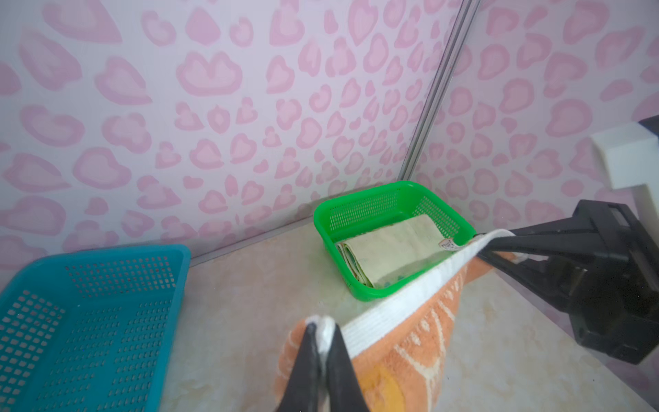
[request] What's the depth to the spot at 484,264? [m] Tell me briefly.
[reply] Roughly 0.225m.
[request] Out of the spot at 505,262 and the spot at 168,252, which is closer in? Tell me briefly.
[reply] The spot at 505,262 is in front.
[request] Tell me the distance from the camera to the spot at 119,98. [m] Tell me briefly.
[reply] I'd estimate 0.342m.
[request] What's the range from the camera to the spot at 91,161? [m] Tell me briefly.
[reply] Around 0.366m.
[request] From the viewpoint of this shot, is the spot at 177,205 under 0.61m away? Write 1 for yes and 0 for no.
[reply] 1
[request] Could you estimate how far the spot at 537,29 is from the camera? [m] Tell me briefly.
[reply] Somewhere near 0.484m.
